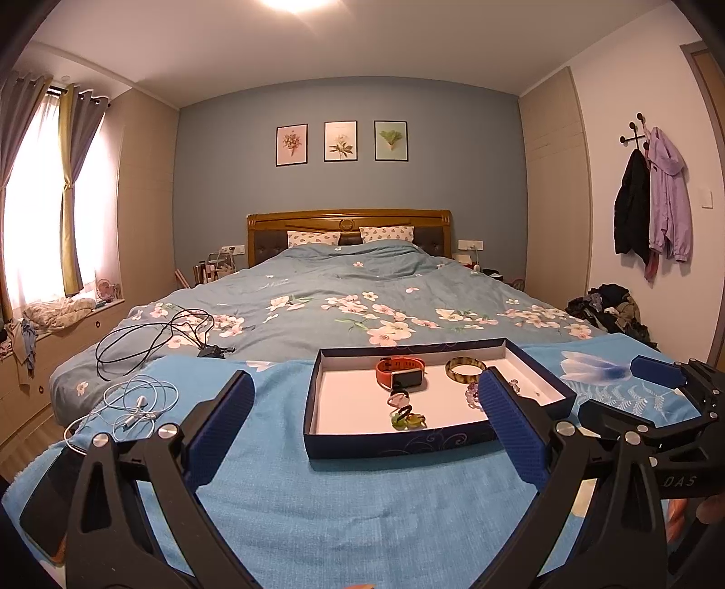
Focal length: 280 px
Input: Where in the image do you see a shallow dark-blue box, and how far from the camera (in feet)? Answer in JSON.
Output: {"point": [390, 446], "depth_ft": 0.7}
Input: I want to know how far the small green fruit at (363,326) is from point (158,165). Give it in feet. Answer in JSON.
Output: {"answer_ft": null}
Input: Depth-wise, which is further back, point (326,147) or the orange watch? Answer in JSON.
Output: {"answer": "point (326,147)"}
